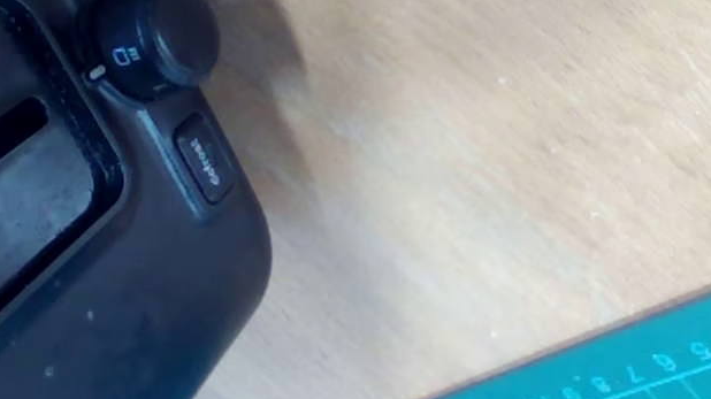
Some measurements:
Q1. Give an estimate of the distance between the dial at <157, 37> and pixel <453, 270>.
[A] 22.5 centimeters [B] 15.8 centimeters [C] 32.1 centimeters
A1. B

Q2. Give an estimate of the distance between pixel <45, 339> and pixel <278, 131>.
[A] 25.4 centimeters [B] 14.1 centimeters
A2. B

Q3. Give an estimate of the distance between pixel <524, 184> and pixel <708, 196>.
[A] 3.1 centimeters [B] 11.7 centimeters [C] 6.0 centimeters [D] 22.6 centimeters
A3. C

Q4. Give an estimate of the distance between pixel <121, 393> and pixel <613, 321>.
[A] 34.5 centimeters [B] 18.1 centimeters [C] 65.7 centimeters [D] 125.2 centimeters
A4. B

Q5. Tell me the distance from the viewpoint to the dial at <157, 37>.
[A] 24.5 centimeters [B] 42.9 centimeters
A5. A

Q6. Pixel <613, 321> vs pixel <45, 339>: is the first one farther from the camera?
[A] No [B] Yes
A6. B

Q7. Check: pixel <524, 184> nearer than 70 centimeters to camera?
[A] Yes [B] No
A7. A

